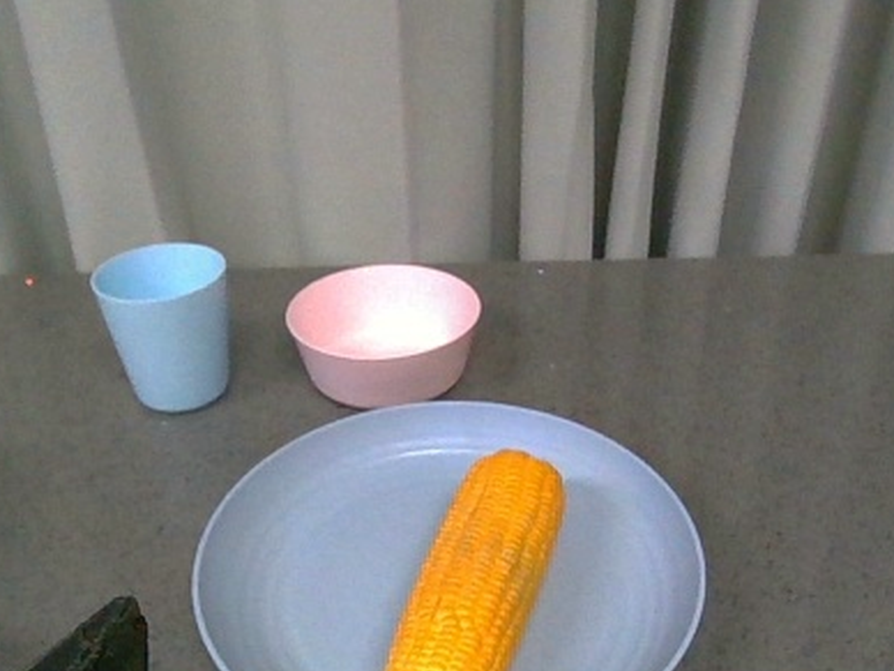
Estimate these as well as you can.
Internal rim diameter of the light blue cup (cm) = 6.8
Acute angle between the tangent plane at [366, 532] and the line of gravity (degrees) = 88
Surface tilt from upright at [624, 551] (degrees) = 70
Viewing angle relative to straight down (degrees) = 61
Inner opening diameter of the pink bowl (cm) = 10.7
